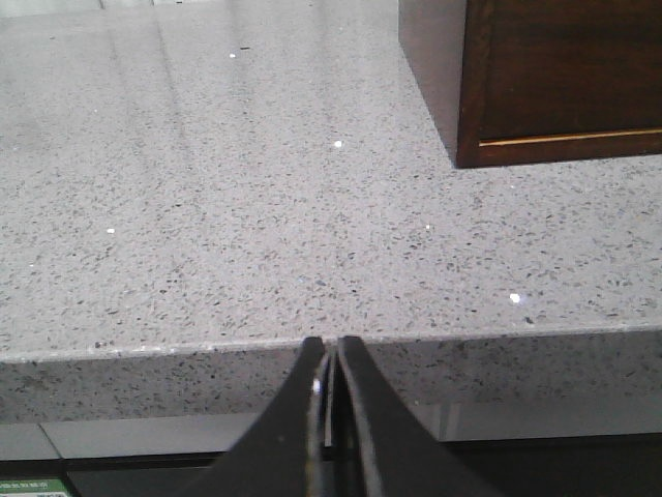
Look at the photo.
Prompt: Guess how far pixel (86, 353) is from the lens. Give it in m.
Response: 0.194 metres.

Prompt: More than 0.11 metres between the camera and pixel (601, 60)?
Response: Yes.

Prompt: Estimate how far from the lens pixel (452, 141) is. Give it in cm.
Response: 27.5 centimetres.

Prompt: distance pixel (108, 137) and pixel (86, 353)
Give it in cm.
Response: 20.9 centimetres.

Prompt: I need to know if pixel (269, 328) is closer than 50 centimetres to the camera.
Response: Yes.

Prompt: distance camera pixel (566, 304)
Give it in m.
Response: 0.190 metres.

